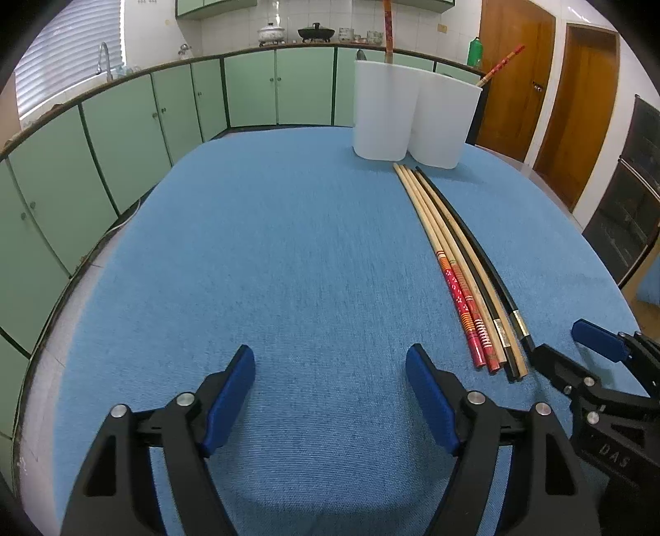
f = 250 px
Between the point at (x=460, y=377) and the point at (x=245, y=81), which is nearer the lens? Out of the point at (x=245, y=81) and the point at (x=460, y=377), closest to the camera is the point at (x=460, y=377).
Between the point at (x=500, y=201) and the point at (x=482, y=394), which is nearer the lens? Out of the point at (x=482, y=394) and the point at (x=500, y=201), closest to the camera is the point at (x=482, y=394).
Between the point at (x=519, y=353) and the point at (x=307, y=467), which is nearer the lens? Out of the point at (x=307, y=467) and the point at (x=519, y=353), closest to the camera is the point at (x=307, y=467).
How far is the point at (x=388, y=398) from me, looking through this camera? The image puts the point at (x=388, y=398) at a depth of 0.112 meters.
